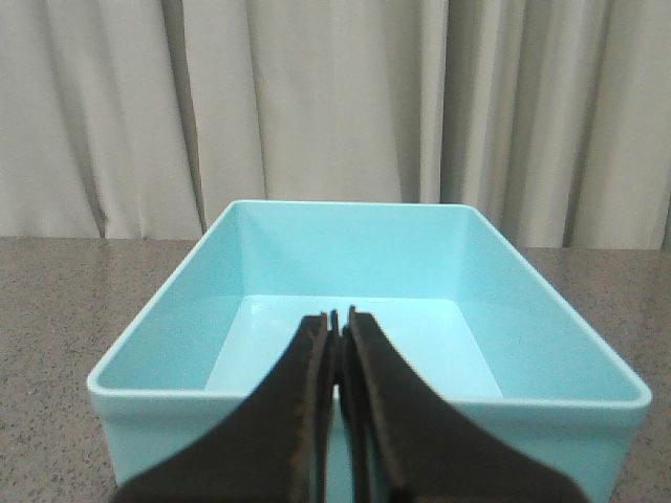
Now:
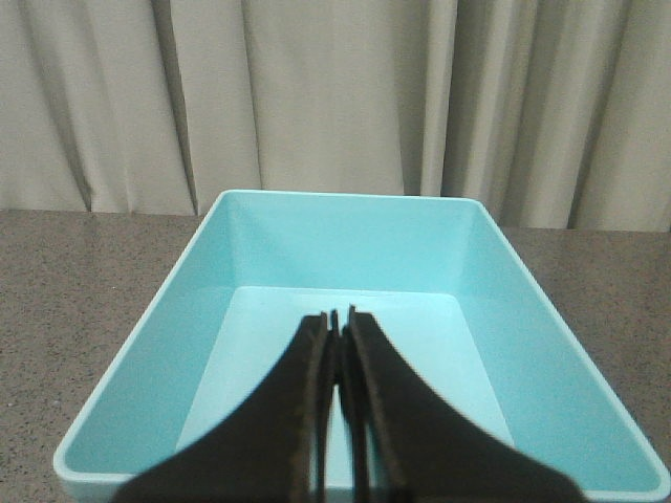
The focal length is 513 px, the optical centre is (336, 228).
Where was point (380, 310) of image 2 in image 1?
[380, 313]
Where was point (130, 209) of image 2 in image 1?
[142, 235]
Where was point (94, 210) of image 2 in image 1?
[108, 236]
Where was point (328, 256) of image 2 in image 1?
[332, 263]
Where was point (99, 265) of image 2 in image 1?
[113, 280]
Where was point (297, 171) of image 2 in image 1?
[301, 196]
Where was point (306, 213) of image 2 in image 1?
[311, 221]
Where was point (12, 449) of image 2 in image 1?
[32, 428]
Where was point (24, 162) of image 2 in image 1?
[44, 191]
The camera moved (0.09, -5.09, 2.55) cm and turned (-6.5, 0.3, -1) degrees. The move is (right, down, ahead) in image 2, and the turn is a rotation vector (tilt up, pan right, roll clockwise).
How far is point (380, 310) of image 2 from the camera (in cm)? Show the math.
In image 1: (380, 313)
Lens distortion: small
With the camera's turn undone = (380, 313) rotated by (6.5, -0.3, 1) degrees = (376, 255)
Shift in y = 255 − 310 = -55 px
Pixels from centre = 255 − 228 = 27 px
Depth = (focal length × move down − pixels from centre × move ahead) ÷ shift = (513 × (-5.09) − 27 × 2.55) ÷ (-55) = (-2611.17 − 68.85) ÷ (-55) = -2680.02 ÷ (-55) = 48.7 cm
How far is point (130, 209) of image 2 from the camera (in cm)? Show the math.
In image 1: (142, 235)
Lens distortion: small
With the camera's turn undone = (142, 235) rotated by (6.5, -0.3, 1) degrees = (138, 173)
Shift in y = 173 − 209 = -36 px
Pixels from centre = 173 − 228 = -55 px
Depth = (focal length × move down − pixels from centre × move ahead) ÷ shift = (513 × (-5.09) − (-55) × 2.55) ÷ (-36) = (-2611.17 − (-140.25)) ÷ (-36) = -2470.92 ÷ (-36) = 68.6 cm
